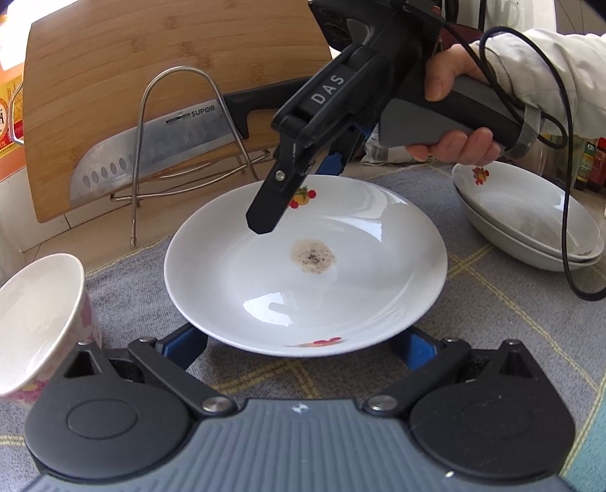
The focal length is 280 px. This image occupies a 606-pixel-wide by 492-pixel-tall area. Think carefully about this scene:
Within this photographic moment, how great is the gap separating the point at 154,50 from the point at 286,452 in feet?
1.04

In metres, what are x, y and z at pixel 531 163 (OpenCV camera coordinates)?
(0.350, -0.139, 0.309)

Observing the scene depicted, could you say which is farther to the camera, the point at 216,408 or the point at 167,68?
the point at 167,68

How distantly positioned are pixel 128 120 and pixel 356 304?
0.819 ft

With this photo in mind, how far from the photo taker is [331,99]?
4.63 inches

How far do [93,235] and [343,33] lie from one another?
1.062 ft

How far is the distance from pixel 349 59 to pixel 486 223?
157 millimetres

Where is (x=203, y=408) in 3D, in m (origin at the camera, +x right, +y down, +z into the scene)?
(-0.024, 0.039, 0.061)

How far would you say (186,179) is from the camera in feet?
1.08

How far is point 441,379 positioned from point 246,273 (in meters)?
0.14

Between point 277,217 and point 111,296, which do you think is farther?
point 111,296

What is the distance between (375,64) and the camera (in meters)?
0.12

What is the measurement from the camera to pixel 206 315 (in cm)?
13.4

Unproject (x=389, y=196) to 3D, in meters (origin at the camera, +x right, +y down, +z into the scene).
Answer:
(0.066, -0.044, 0.203)

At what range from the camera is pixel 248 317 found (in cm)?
15.2

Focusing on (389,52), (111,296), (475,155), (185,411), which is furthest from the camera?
(111,296)

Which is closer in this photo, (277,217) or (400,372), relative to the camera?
(400,372)

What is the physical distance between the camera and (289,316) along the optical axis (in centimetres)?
15.6

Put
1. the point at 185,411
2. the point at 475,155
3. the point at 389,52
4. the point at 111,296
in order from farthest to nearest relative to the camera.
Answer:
the point at 111,296
the point at 475,155
the point at 389,52
the point at 185,411

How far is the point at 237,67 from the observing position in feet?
0.78

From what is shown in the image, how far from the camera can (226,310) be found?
151 mm

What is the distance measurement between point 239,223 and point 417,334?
148mm

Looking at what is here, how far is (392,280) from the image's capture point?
0.17m
